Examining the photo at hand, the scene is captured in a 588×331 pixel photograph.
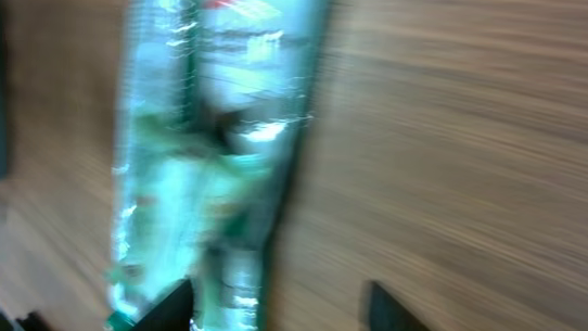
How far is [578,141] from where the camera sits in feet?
0.407

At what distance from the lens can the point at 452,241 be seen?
0.150 metres

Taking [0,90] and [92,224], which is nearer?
[92,224]

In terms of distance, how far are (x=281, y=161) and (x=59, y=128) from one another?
0.243 metres

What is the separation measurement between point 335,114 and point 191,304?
112 millimetres

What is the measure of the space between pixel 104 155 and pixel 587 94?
29.3cm

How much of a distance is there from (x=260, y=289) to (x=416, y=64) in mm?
143

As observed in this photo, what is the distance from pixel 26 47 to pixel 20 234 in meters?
0.216

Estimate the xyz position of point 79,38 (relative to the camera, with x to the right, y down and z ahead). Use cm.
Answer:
(-16.9, -10.0, 26.9)

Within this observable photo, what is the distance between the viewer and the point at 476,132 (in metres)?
0.140

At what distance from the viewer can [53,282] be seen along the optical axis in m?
0.363

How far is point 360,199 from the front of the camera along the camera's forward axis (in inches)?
6.62

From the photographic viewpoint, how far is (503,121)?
0.134m

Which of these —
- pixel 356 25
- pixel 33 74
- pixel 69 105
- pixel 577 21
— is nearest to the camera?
pixel 577 21

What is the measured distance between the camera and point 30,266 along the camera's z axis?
38.8 cm

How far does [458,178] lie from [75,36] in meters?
0.293

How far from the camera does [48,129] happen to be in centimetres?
31.8

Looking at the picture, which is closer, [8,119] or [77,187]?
[77,187]

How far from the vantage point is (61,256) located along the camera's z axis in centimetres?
34.3

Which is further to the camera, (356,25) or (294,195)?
(294,195)

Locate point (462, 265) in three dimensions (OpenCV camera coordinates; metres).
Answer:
(0.071, 0.042, 0.149)

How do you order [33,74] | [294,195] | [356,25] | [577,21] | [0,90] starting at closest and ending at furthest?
[577,21], [356,25], [294,195], [33,74], [0,90]

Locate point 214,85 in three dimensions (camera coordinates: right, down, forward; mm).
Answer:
(-42, -43, 186)
